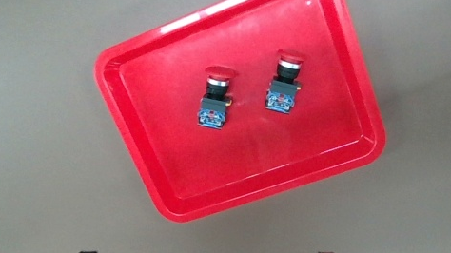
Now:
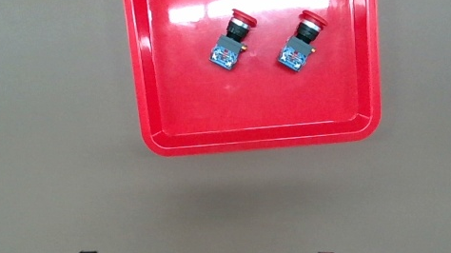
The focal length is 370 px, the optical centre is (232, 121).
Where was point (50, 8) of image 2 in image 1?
[38, 110]
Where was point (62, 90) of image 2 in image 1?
[72, 181]
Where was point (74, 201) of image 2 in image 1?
out of view
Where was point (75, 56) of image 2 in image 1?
[74, 148]
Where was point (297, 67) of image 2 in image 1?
[286, 109]
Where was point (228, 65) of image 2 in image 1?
[218, 124]
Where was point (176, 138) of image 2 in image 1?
[189, 200]
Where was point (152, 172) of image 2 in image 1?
[176, 235]
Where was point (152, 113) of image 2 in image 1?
[159, 185]
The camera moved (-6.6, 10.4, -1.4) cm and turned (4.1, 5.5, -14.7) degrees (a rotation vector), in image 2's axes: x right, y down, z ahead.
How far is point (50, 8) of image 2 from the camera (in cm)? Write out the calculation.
Same point in image 1: (38, 110)
Lens distortion: small
Corrected for the turn = (38, 110) rotated by (-4.1, -5.5, 14.7) degrees = (-2, 80)
Parallax in y = 80 − 8 = 72 px
Pixels from centre = 80 − 121 = -41 px
Depth = (focal length × move down − pixels from centre × move ahead) ÷ parallax = (370 × 10.4 − (-41) × (-1.4)) ÷ 72 = (3848 − 57.4) ÷ 72 = 3790.6 ÷ 72 = 52.6 cm
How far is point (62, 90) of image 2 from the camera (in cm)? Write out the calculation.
Same point in image 1: (72, 181)
Lens distortion: small
Corrected for the turn = (72, 181) rotated by (-4.1, -5.5, 14.7) degrees = (12, 162)
Parallax in y = 162 − 90 = 72 px
Pixels from centre = 162 − 121 = 41 px
Depth = (focal length × move down − pixels from centre × move ahead) ÷ parallax = (370 × 10.4 − 41 × (-1.4)) ÷ 72 = (3848 − (-57.4)) ÷ 72 = 3905.4 ÷ 72 = 54.2 cm
